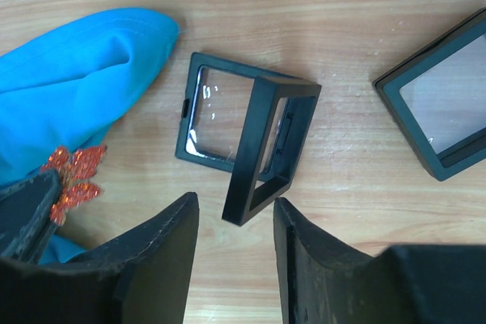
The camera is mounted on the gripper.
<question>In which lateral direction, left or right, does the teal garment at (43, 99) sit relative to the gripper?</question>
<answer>Going by the photo, left.</answer>
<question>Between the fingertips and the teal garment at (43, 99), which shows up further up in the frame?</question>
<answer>In the frame, the teal garment at (43, 99) appears further up.</answer>
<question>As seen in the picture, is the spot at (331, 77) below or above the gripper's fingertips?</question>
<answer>In the picture, the spot at (331, 77) is above the gripper's fingertips.</answer>
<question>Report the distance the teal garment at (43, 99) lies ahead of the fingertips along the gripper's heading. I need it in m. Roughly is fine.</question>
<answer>Roughly 0.08 m ahead of the tips.</answer>
